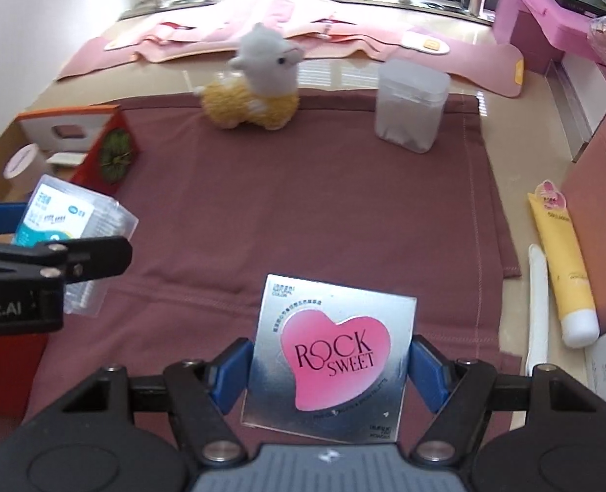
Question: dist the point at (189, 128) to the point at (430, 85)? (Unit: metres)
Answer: Around 0.266 metres.

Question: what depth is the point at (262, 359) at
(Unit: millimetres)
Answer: Somewhere near 135 millimetres.

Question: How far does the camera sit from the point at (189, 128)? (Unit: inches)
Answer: I'd say 15.5 inches.

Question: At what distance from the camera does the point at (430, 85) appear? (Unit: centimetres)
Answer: I'd say 29.2 centimetres.

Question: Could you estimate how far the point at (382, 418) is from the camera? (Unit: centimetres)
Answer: Somewhere near 12.5 centimetres.

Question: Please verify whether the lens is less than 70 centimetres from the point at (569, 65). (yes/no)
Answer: Yes.

